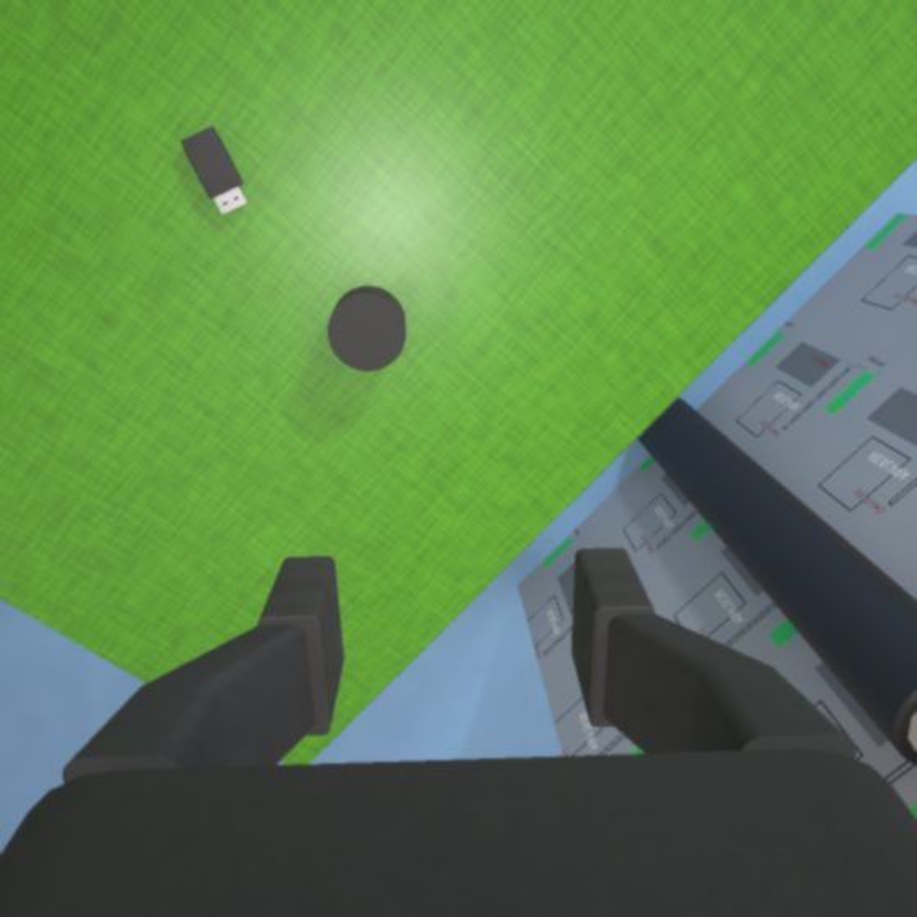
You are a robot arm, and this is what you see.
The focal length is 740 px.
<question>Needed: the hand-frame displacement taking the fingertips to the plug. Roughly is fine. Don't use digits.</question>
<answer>twelve centimetres left / eight centimetres up / twenty-six centimetres forward</answer>
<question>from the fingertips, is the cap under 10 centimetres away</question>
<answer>no</answer>
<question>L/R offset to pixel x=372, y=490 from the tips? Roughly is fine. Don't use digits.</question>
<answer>five centimetres left</answer>
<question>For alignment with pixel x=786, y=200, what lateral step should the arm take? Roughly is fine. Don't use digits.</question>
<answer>eighteen centimetres right</answer>
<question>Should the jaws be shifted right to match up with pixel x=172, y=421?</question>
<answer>no</answer>
